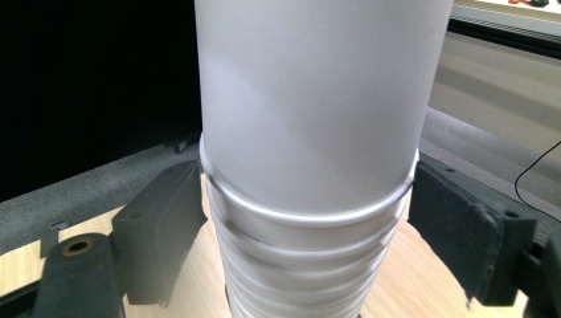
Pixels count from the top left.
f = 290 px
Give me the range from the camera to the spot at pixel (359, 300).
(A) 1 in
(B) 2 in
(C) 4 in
C
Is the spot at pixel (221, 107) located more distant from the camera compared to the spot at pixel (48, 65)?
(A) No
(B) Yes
A
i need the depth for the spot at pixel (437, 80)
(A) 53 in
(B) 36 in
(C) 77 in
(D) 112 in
A
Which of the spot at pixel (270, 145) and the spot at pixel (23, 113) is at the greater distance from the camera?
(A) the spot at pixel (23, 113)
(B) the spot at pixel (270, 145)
A
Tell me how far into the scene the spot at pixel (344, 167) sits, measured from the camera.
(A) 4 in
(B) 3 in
B
